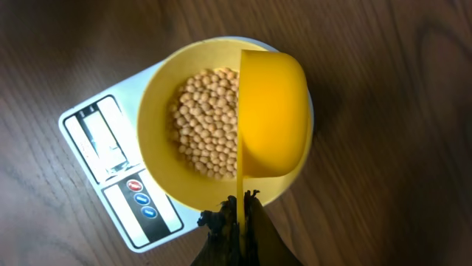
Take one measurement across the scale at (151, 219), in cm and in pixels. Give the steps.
Actual size ≈ 15.0 cm
Opposite edges: (107, 89), (180, 235)
Size in pixels = √((180 − 107)² + (235 − 89)²) = 163 px
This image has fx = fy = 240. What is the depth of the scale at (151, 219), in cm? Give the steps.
Depth = focal length × actual size ÷ size in pixels = 240 × 15.0 ÷ 163 = 22.1 cm
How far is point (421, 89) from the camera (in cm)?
25.7
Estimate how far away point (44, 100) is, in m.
0.228
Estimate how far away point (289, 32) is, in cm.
24.1
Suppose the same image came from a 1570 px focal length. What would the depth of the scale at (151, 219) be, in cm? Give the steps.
Depth = focal length × actual size ÷ size in pixels = 1570 × 15.0 ÷ 163 = 144.5 cm
